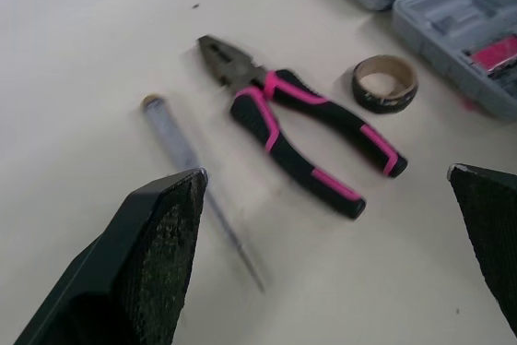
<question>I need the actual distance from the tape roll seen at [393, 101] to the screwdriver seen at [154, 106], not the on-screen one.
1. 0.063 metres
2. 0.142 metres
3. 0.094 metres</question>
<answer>2</answer>
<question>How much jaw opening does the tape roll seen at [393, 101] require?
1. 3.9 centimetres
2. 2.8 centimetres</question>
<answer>1</answer>
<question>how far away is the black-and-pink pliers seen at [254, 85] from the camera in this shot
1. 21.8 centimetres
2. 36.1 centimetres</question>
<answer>1</answer>
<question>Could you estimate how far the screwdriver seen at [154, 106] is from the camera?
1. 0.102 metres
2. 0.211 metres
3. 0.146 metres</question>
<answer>2</answer>
